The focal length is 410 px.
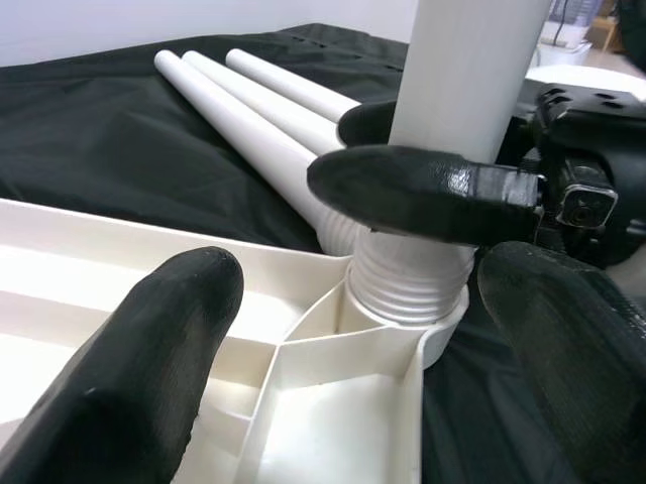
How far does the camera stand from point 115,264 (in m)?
0.189

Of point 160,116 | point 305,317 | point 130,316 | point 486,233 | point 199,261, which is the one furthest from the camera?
point 160,116

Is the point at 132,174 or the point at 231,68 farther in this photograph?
the point at 231,68

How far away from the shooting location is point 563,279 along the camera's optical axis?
72 mm

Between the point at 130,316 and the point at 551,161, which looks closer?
the point at 130,316

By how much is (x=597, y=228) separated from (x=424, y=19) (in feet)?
0.243

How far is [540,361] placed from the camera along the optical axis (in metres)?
0.075

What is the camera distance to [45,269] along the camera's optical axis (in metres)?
0.185

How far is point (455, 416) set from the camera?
0.486 ft

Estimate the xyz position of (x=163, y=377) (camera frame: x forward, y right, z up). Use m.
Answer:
(0.061, -0.025, -0.021)

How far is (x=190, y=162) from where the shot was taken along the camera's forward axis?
0.867ft

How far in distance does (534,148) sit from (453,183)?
0.049 m

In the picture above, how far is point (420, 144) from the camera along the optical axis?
0.397 ft

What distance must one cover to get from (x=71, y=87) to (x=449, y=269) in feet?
1.185

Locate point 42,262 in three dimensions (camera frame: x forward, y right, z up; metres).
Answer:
(0.188, -0.131, -0.010)

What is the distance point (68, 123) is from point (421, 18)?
0.921ft

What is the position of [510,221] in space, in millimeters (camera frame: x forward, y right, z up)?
(108, 48, 5)

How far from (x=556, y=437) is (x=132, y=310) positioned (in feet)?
0.245

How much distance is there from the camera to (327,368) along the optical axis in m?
0.147

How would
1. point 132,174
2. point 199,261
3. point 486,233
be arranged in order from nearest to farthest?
point 199,261 < point 486,233 < point 132,174

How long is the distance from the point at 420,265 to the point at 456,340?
5.2 cm

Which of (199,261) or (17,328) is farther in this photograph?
(17,328)

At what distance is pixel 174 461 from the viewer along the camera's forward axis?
67 millimetres
